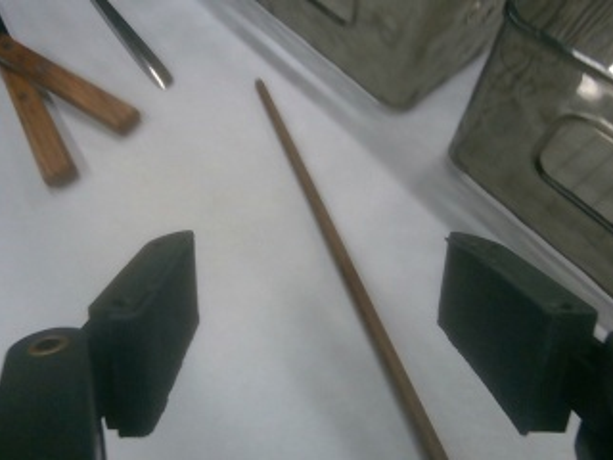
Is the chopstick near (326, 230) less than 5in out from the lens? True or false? False.
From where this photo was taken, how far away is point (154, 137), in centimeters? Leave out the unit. 21.3
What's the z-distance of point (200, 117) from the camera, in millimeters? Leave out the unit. 217
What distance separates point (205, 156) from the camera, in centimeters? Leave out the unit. 20.6
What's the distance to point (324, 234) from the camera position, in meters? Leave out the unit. 0.186
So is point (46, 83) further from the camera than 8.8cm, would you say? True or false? True.
